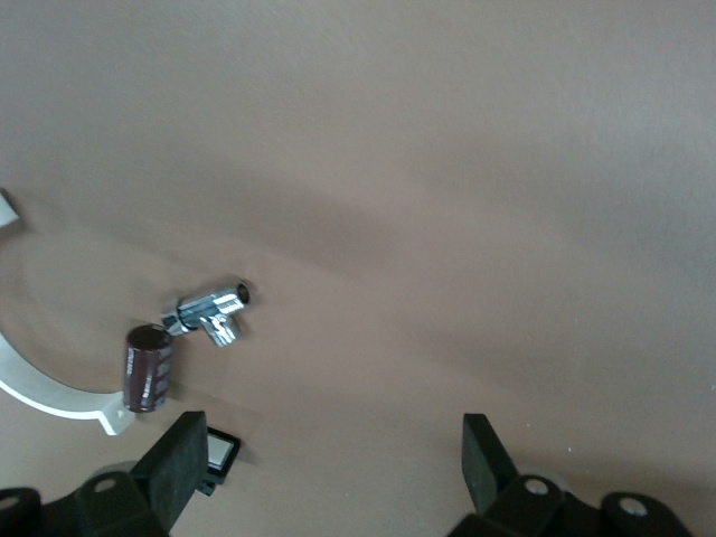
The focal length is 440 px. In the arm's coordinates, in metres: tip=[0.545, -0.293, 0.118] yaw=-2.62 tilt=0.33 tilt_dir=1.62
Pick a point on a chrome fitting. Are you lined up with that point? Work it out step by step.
Chrome fitting: at (210, 312)
Where the gripper would land: (374, 298)
Error right in the image ≈ -0.104 m
Error up in the image ≈ -0.007 m
Image right, in the arm's axes = (cos(yaw), sin(yaw)) = (cos(-2.62), sin(-2.62)) = (-0.867, -0.498)
Image up, in the arm's axes = (-sin(yaw), cos(yaw)) = (0.498, -0.867)
Move = error right * image right + error up * image up = -0.104 * (-0.867, -0.498) + (-0.007) * (0.498, -0.867) = (0.087, 0.058) m
Goal = tip + move = (0.545, -0.293) + (0.087, 0.058) = (0.632, -0.235) m
Length of the move = sqrt(0.087^2 + 0.058^2) = 0.105 m
Lined up (within 0.02 m)? 0.105 >= 0.02, so no
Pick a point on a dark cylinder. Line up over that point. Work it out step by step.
Dark cylinder: at (148, 367)
Where the gripper would land: (374, 298)
Error right in the image ≈ -0.156 m
Error up in the image ≈ -0.051 m
Image right, in the arm's axes = (cos(yaw), sin(yaw)) = (cos(-2.62), sin(-2.62)) = (-0.867, -0.498)
Image up, in the arm's axes = (-sin(yaw), cos(yaw)) = (0.498, -0.867)
Move = error right * image right + error up * image up = -0.156 * (-0.867, -0.498) + (-0.051) * (0.498, -0.867) = (0.110, 0.122) m
Goal = tip + move = (0.545, -0.293) + (0.110, 0.122) = (0.655, -0.171) m
Length of the move = sqrt(0.110^2 + 0.122^2) = 0.164 m
Lined up before moving (within 0.02 m)? 0.164 >= 0.02, so no
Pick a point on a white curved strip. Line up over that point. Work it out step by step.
White curved strip: at (44, 393)
Where the gripper would land: (374, 298)
Error right in the image ≈ -0.267 m
Error up in the image ≈ -0.093 m
Image right, in the arm's axes = (cos(yaw), sin(yaw)) = (cos(-2.62), sin(-2.62)) = (-0.867, -0.498)
Image up, in the arm's axes = (-sin(yaw), cos(yaw)) = (0.498, -0.867)
Move = error right * image right + error up * image up = -0.267 * (-0.867, -0.498) + (-0.093) * (0.498, -0.867) = (0.185, 0.214) m
Goal = tip + move = (0.545, -0.293) + (0.185, 0.214) = (0.730, -0.079) m
Length of the move = sqrt(0.185^2 + 0.214^2) = 0.283 m
Lined up before moving (within 0.02 m)? 0.283 >= 0.02, so no
